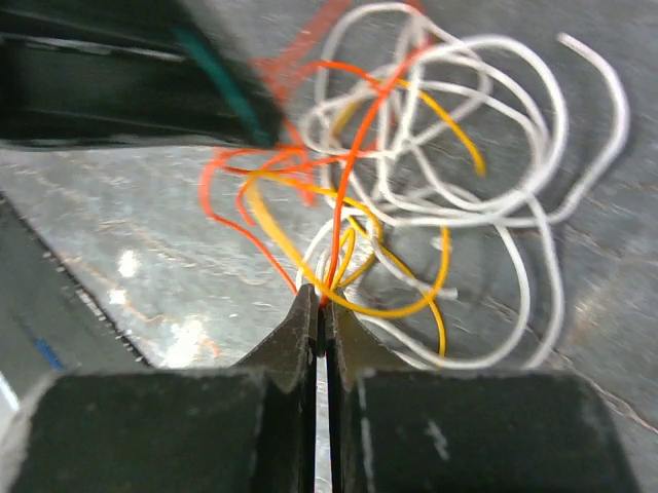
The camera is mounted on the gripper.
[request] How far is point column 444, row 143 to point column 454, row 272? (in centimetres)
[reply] 4.9 centimetres
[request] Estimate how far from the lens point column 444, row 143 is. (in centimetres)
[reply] 15.2 centimetres
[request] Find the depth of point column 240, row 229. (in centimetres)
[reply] 19.9 centimetres
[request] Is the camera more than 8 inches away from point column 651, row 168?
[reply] no
